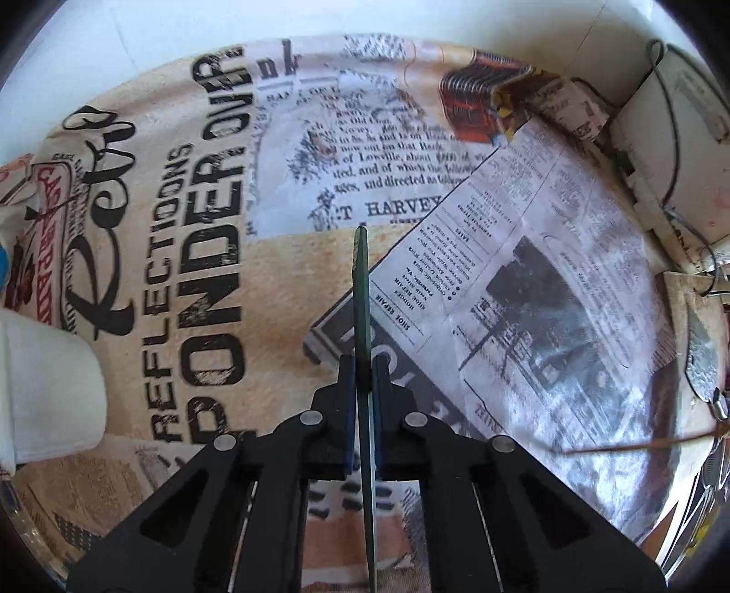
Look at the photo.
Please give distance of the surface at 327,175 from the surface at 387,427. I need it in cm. 14.5 cm
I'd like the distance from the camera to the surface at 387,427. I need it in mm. 76 mm
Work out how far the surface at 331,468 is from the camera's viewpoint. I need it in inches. 2.6 in
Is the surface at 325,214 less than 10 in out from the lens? Yes
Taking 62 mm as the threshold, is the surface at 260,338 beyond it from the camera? Yes
